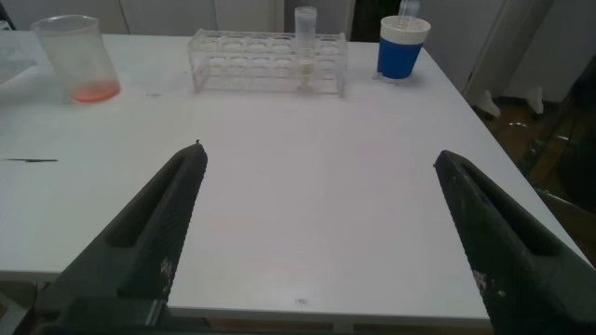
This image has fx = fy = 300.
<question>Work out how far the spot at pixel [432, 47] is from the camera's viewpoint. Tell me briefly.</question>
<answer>Estimated at 1.50 meters.</answer>
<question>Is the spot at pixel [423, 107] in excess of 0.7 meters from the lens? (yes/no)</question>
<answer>no</answer>
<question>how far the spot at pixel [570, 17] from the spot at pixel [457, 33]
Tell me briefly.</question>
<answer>roughly 0.63 meters</answer>
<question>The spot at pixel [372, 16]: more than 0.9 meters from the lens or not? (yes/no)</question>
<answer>yes</answer>
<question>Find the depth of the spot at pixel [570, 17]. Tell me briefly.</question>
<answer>Close to 1.51 meters.</answer>
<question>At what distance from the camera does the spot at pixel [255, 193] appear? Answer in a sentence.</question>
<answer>The spot at pixel [255, 193] sits about 0.32 meters away.</answer>
